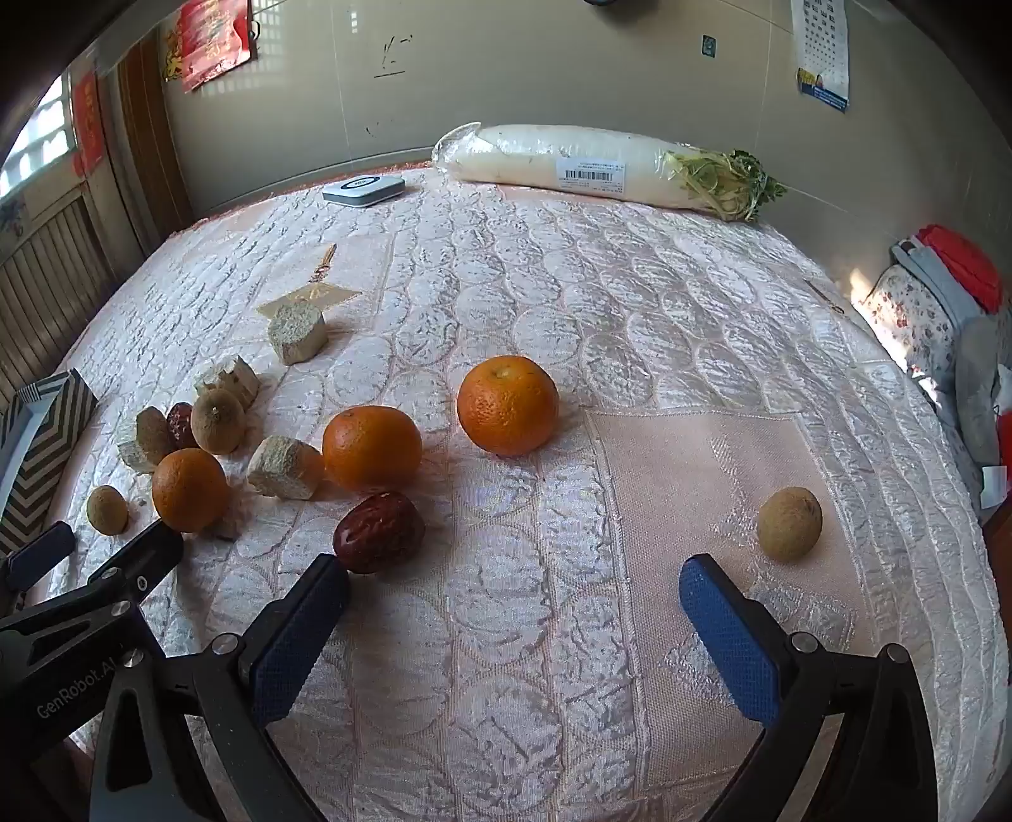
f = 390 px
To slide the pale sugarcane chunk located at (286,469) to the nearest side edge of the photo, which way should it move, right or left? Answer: left
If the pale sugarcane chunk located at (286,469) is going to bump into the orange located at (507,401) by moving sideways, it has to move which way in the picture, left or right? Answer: right
